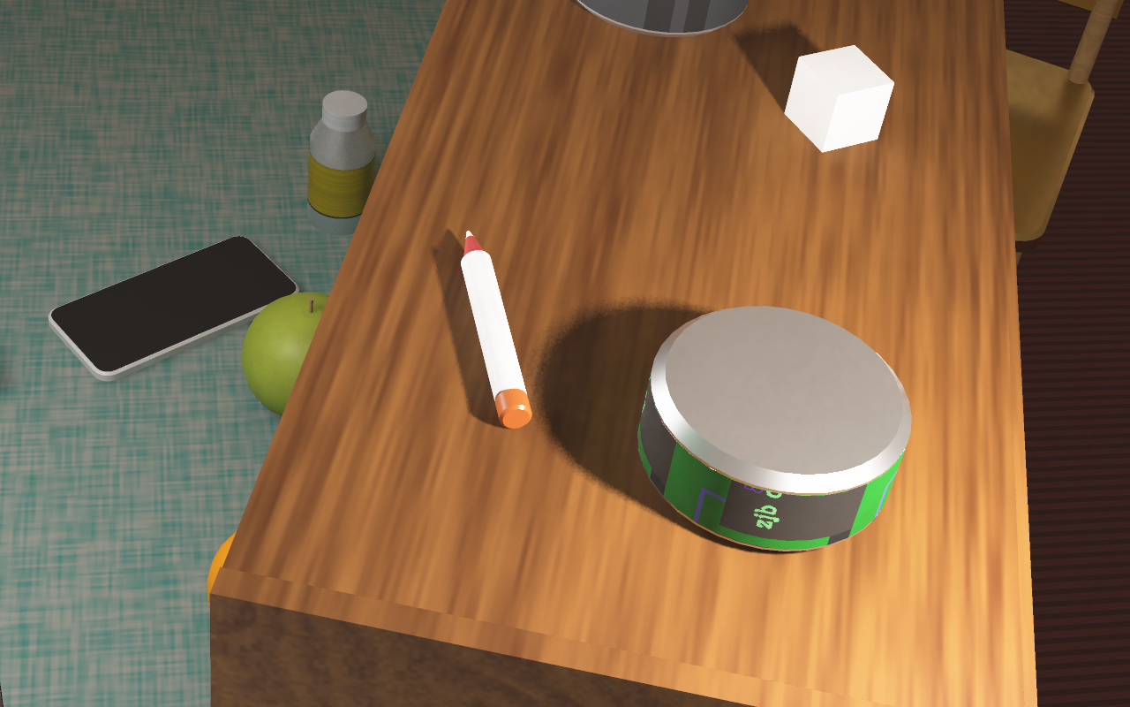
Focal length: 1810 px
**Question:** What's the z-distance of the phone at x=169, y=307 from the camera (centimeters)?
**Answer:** Estimated at 118.3 cm.

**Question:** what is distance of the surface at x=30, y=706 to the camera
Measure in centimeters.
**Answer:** The surface at x=30, y=706 sits about 95.7 cm away.

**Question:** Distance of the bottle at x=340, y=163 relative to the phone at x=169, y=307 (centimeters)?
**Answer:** I get 15.2 cm.

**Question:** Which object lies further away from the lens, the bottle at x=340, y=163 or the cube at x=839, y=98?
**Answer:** The bottle is the more distant one.

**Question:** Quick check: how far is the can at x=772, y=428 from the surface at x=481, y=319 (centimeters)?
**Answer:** Approximately 11.6 cm.

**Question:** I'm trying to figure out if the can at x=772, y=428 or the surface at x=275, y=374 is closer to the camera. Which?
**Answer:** the can at x=772, y=428

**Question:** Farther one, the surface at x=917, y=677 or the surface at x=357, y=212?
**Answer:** The surface at x=357, y=212 is more distant.

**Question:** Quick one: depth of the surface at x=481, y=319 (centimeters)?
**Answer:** The surface at x=481, y=319 sits about 62.1 cm away.

